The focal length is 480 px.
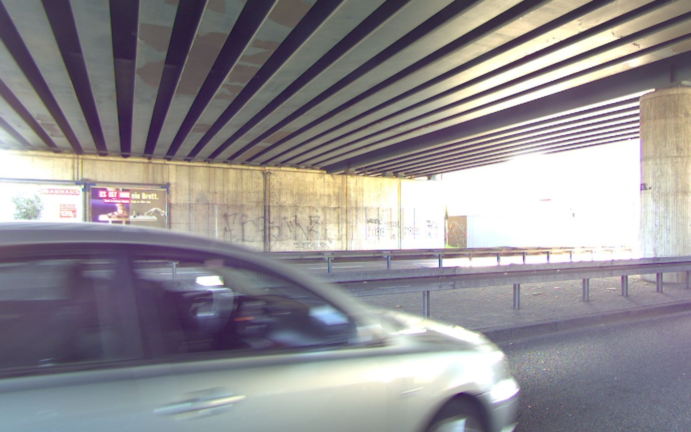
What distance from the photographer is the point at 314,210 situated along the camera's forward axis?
29.2 meters

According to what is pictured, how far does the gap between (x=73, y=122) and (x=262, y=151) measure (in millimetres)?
9313

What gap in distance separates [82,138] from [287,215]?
1149 cm

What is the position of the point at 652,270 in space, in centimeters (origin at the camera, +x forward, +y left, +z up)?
(1067, -657, -113)

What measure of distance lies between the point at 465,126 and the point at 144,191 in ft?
51.1

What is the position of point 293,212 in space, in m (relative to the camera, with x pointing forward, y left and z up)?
(28.42, 3.08, 0.18)

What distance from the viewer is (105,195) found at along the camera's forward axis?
22.8 metres

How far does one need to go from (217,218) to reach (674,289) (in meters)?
20.7

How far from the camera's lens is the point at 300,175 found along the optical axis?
2874 cm

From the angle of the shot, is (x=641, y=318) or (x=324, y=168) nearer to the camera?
(x=641, y=318)

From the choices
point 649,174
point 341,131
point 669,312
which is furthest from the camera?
point 341,131

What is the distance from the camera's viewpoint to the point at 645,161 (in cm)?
1289

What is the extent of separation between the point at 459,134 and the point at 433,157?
6985 millimetres

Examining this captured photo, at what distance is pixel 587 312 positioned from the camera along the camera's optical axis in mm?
7745

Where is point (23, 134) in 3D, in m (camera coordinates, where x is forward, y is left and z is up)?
(19.40, 13.25, 3.24)

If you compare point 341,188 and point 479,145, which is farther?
point 341,188

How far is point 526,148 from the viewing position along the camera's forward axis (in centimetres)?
2560

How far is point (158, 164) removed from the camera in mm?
24207

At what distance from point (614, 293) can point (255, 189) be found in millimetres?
20450

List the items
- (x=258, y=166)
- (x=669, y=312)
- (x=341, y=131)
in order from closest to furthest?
1. (x=669, y=312)
2. (x=341, y=131)
3. (x=258, y=166)

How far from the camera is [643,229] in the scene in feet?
42.5

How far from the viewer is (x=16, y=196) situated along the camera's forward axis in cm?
2081

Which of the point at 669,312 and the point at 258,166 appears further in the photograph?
the point at 258,166
